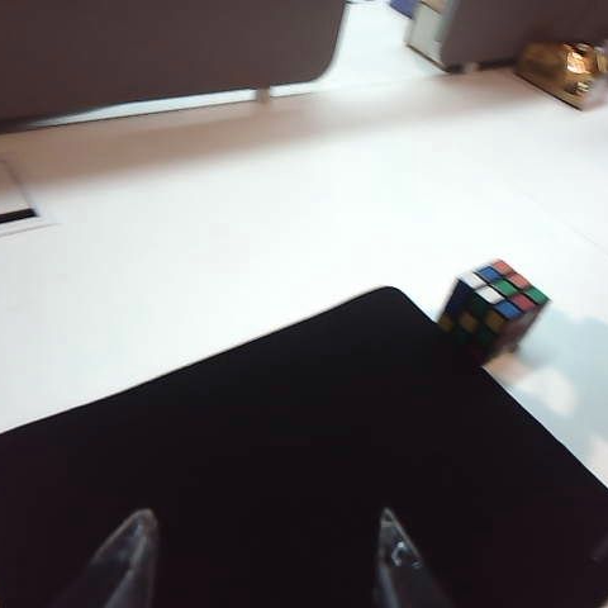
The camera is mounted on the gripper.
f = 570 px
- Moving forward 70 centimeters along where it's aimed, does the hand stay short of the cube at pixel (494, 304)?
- No.
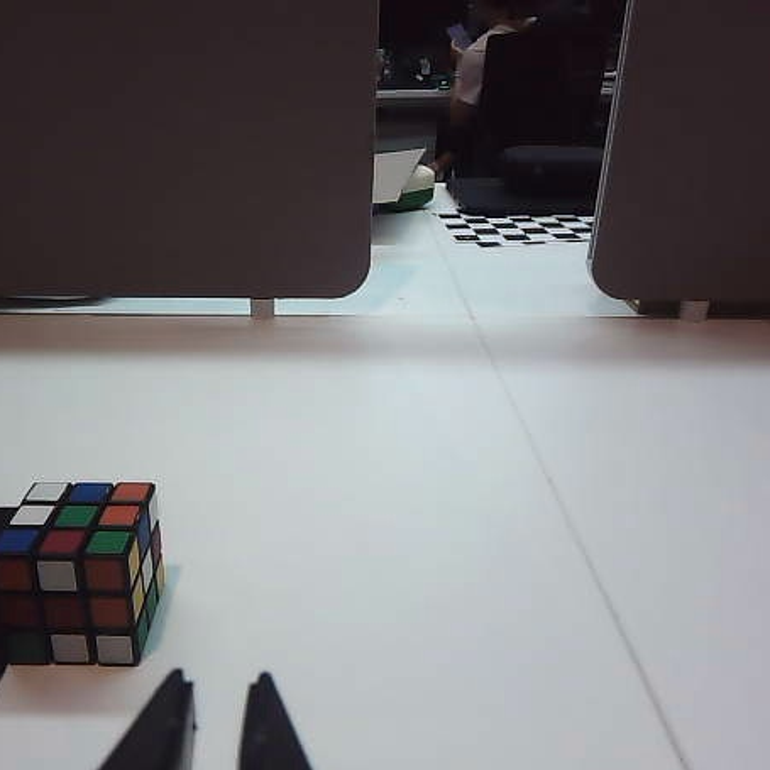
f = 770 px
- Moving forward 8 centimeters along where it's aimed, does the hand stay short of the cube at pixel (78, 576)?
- Yes.
